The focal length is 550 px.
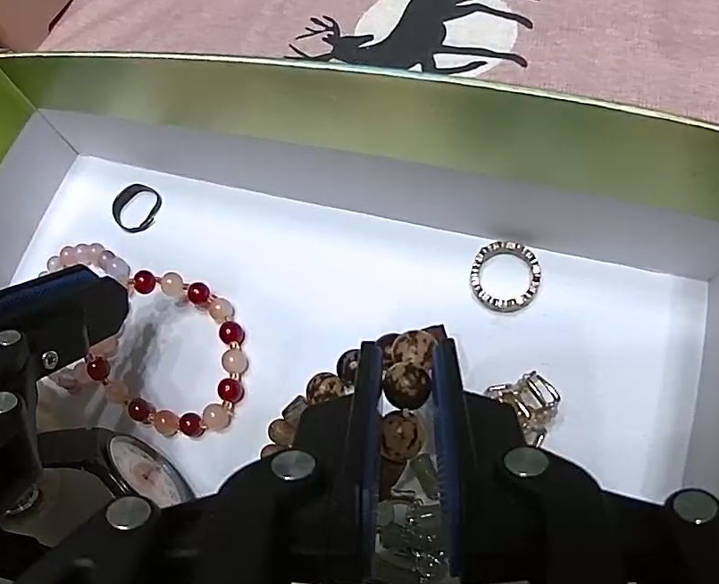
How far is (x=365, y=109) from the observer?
0.130 metres

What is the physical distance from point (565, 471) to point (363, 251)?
11.7 cm

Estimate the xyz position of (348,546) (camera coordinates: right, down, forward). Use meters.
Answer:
(-0.002, 0.035, 0.069)

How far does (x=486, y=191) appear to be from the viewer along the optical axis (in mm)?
145

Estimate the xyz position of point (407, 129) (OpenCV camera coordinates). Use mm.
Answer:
(12, -40, 132)

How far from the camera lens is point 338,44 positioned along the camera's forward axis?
22.6cm

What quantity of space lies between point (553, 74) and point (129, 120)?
164 millimetres

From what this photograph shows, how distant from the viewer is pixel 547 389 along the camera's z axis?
137 millimetres

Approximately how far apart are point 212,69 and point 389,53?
0.349ft

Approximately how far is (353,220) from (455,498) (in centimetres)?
12.3

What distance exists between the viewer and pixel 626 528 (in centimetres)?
6.8

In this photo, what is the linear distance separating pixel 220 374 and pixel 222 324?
0.054ft

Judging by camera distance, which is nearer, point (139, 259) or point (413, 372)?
point (413, 372)

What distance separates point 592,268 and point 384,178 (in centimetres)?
7.0

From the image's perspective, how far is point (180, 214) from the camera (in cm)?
20.4

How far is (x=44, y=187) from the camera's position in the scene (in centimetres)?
21.8

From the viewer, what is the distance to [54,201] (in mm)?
225

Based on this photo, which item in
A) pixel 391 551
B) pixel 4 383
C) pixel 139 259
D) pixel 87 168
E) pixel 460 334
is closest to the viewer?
pixel 4 383

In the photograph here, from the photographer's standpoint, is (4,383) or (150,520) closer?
(150,520)

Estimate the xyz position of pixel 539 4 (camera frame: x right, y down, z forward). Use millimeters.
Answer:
(79, -127, 211)

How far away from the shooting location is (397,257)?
0.582ft

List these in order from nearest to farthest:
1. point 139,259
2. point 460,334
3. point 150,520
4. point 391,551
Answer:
point 150,520, point 391,551, point 460,334, point 139,259
